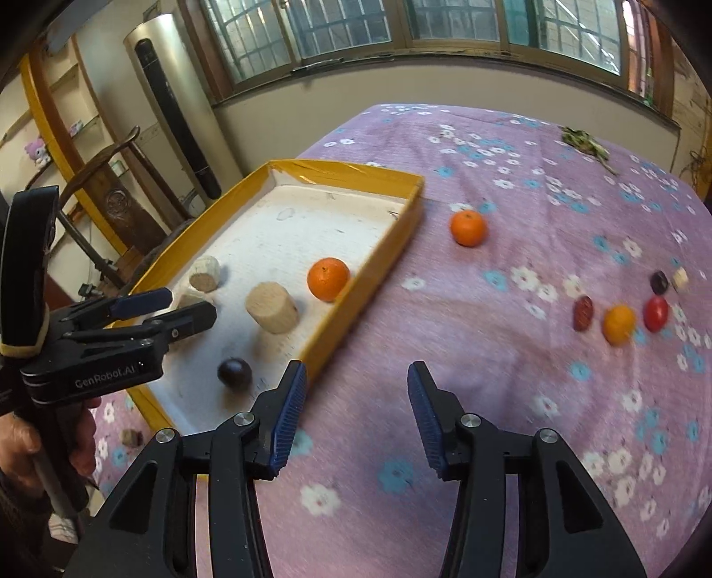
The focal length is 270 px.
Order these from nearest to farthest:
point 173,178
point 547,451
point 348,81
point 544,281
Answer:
1. point 547,451
2. point 544,281
3. point 348,81
4. point 173,178

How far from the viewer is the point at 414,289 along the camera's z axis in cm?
21.9

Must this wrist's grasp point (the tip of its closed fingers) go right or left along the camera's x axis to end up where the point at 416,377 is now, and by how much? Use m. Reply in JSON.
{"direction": "right", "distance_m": 0.024}

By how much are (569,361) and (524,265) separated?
9.3cm

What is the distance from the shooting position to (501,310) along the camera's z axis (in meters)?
0.187

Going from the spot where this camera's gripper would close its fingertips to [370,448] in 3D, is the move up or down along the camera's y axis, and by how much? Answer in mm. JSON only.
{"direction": "down", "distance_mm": 59}

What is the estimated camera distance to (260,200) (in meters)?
0.353

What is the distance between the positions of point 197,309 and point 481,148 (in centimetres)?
43.4

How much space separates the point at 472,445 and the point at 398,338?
5.16 inches

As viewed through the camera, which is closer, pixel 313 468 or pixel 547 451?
pixel 547 451

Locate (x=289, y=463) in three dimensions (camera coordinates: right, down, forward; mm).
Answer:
(-42, 111, 154)

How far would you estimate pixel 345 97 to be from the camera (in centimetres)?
113.7

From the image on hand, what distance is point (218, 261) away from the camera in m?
0.291

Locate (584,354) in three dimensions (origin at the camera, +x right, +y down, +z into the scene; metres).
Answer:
(0.172, 0.043, 0.146)

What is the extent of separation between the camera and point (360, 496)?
0.439 feet

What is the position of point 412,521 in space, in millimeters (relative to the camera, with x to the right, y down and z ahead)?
(34, 132, 118)

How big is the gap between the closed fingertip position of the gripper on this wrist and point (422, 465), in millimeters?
77

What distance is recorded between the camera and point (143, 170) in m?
1.269

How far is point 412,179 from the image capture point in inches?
10.14

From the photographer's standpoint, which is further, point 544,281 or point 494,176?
point 494,176

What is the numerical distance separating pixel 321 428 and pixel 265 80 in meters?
1.903

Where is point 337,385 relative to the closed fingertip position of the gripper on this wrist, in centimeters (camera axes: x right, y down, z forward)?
(-1.3, 2.5, 5.5)

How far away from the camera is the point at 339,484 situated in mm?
141

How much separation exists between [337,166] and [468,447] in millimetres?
310

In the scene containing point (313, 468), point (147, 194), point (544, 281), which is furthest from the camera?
point (147, 194)

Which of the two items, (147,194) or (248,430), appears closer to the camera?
(248,430)

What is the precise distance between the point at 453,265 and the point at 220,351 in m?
0.217
